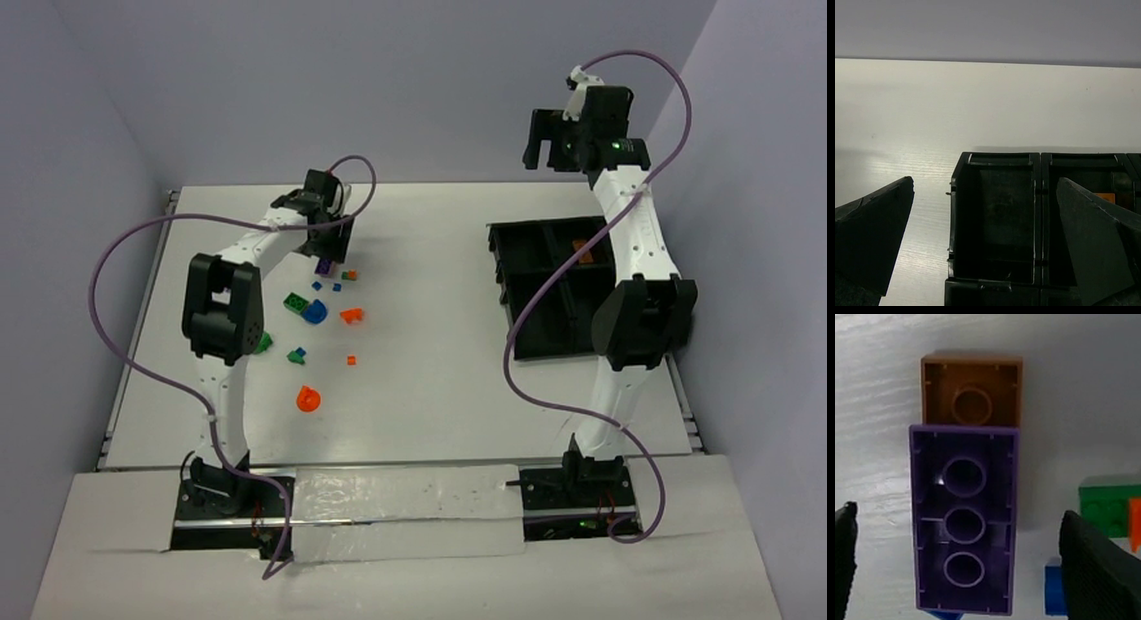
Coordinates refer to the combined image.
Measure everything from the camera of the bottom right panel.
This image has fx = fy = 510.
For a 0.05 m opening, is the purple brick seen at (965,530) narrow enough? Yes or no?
yes
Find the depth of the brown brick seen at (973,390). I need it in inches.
It's about 6.3 in away.
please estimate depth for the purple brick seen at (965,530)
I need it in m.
Around 0.158 m.
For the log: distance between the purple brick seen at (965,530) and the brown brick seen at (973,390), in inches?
Straight line: 1.7 in.
